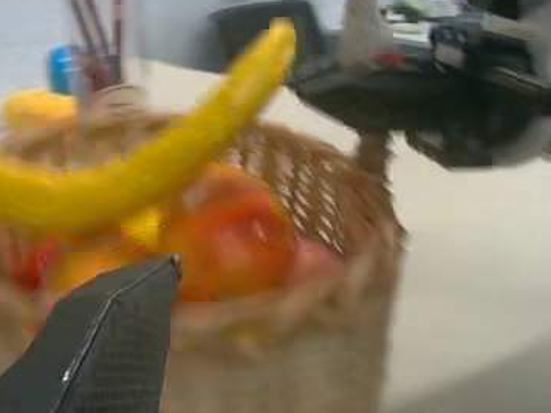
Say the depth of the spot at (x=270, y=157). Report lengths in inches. around 12.1in
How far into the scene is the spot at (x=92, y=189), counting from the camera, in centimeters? around 21.3cm
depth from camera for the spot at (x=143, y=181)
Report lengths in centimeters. around 21.4cm
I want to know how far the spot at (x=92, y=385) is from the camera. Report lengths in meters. around 0.067m
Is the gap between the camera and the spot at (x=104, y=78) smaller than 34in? yep
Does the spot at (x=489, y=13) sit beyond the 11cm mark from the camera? yep
